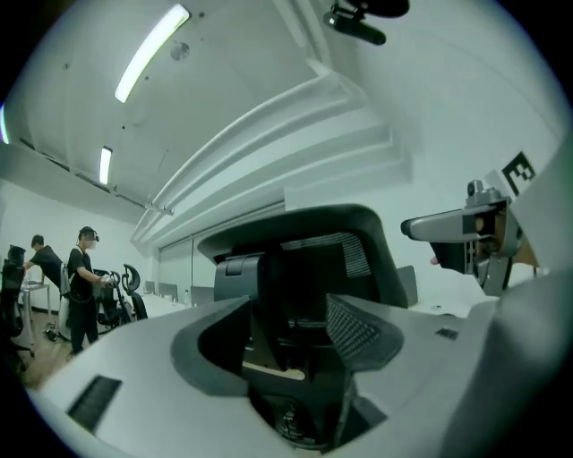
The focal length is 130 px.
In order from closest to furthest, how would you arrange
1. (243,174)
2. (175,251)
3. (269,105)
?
(269,105) → (243,174) → (175,251)

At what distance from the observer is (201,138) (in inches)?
63.69

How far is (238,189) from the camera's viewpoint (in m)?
1.261

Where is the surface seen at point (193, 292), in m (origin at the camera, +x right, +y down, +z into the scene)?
(-0.990, 0.696, 1.212)

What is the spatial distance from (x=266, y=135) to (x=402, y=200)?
3.277ft

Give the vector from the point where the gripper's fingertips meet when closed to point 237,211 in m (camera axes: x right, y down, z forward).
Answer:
(-0.514, -0.234, 1.264)

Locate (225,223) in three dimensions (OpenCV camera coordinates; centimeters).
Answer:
(-73.1, -6.5, 155.1)

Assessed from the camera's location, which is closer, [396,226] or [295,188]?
[396,226]

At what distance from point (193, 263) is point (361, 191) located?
2.196 meters

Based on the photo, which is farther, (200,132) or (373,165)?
(200,132)

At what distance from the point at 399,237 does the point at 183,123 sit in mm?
2768

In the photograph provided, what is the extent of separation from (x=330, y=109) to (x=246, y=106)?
4.377ft

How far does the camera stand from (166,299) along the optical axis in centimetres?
135.8

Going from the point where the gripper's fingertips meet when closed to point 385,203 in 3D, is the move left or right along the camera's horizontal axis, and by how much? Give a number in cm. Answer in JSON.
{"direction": "right", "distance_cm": 64.2}

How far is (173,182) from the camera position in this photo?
103.2 centimetres

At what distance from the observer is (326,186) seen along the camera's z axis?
94.7cm

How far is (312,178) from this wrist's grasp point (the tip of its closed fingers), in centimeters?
101.6

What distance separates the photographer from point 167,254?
7.234 feet

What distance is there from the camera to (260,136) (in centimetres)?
80.7

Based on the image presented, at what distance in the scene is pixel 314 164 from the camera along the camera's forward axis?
3.270 feet

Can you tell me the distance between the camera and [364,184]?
0.834 meters

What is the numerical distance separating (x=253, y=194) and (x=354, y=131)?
961 millimetres

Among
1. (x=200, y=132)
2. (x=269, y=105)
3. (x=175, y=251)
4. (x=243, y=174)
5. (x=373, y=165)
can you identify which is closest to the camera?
(x=269, y=105)

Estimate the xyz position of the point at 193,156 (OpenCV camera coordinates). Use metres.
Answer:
(-0.723, -0.566, 0.871)

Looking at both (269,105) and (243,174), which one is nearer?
(269,105)

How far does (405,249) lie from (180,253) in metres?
2.872

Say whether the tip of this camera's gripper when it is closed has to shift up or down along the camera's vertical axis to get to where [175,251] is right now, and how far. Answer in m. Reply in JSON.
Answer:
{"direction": "down", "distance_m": 0.373}
